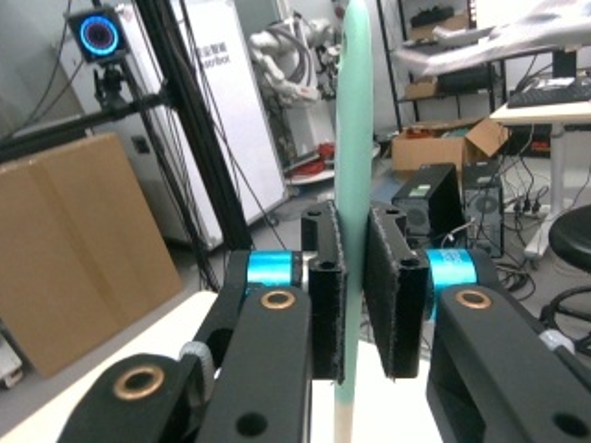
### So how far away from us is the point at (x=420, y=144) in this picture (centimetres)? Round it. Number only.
258

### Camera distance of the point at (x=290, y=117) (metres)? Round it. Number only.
3.27

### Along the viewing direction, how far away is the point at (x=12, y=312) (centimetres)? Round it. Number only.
170

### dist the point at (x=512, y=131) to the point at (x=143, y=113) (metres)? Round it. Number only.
2.34

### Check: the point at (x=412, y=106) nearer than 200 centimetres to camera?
Nope

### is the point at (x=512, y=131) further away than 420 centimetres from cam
Nope

